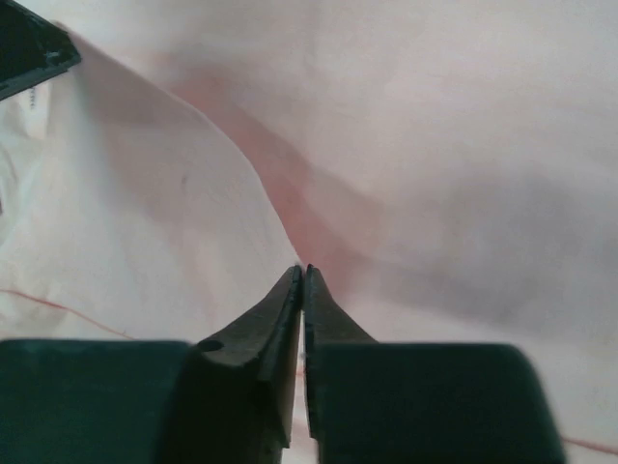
**Question:** How far is pixel (x=172, y=187) from me, looking through this camera, in inches?
**Answer:** Approximately 7.3 inches.

**Question:** distance camera pixel (x=22, y=177)
Measure in inches.
**Answer:** Approximately 9.9 inches.

**Question:** Find the distance between pixel (x=539, y=218) and the camera. Measure in inches.
**Answer:** Approximately 7.3 inches.

**Question:** What distance separates pixel (x=390, y=78) from the camera, in inches?
**Answer:** Approximately 7.6 inches.

**Question:** Estimate the real-world distance between pixel (x=390, y=78) and pixel (x=172, y=187). Measure in inches.
**Answer:** Approximately 4.8 inches.

